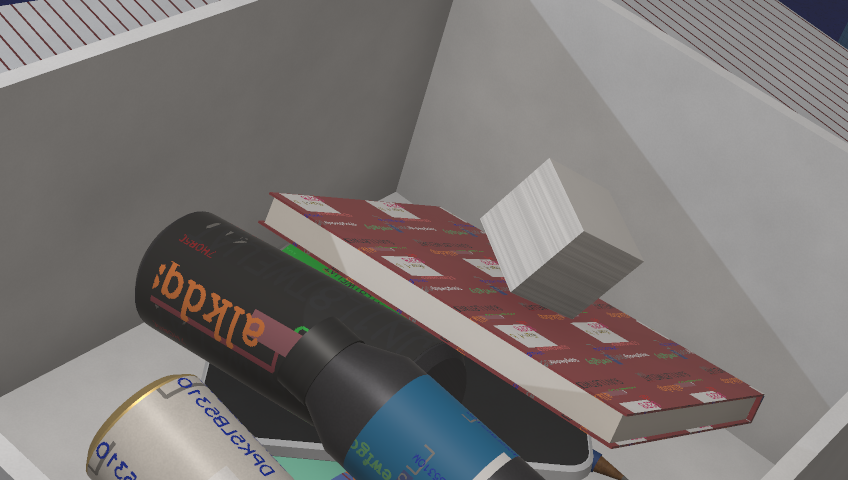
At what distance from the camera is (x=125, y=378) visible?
0.664m

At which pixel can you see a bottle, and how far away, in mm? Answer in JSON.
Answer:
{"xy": [390, 413], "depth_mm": 482}

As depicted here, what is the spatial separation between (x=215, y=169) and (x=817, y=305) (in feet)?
0.927

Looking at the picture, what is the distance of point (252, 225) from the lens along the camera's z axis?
72.2cm

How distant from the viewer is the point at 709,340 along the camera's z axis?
28.57 inches

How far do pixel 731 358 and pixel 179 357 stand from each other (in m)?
0.266

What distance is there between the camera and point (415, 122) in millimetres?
796

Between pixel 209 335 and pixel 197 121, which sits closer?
pixel 209 335

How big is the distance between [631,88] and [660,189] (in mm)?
51

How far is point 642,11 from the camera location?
1.080m

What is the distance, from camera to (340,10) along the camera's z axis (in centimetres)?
67.3

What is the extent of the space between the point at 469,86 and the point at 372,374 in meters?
0.305

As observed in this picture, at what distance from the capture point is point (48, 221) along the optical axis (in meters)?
0.592

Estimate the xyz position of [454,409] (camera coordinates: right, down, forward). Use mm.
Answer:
(10, 56, 489)

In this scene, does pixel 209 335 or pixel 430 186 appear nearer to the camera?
pixel 209 335

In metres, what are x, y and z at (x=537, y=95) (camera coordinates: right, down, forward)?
(0.057, -0.072, 0.738)

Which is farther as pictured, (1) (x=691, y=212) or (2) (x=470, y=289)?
(1) (x=691, y=212)

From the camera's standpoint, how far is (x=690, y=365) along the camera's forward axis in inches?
23.49
